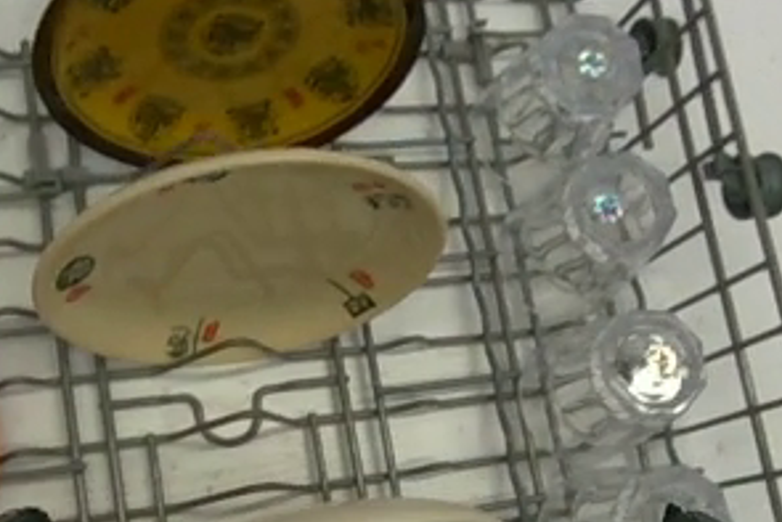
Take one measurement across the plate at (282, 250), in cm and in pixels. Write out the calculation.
Real size: about 14.7 cm
Edge pixels: (33, 282), (444, 233)
Apparent size = sqrt((444 - 33)^2 + (282 - 233)^2) = 414 px
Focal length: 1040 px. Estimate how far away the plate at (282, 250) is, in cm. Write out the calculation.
Distance = focal length * real size / apparent size = 1040 * 14.7 / 414 = 36.9 cm
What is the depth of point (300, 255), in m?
0.410
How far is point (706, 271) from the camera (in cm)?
53.7
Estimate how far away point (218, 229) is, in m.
0.372
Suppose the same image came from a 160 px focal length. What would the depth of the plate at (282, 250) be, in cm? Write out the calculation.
Distance = focal length * real size / apparent size = 160 * 14.7 / 414 = 5.7 cm
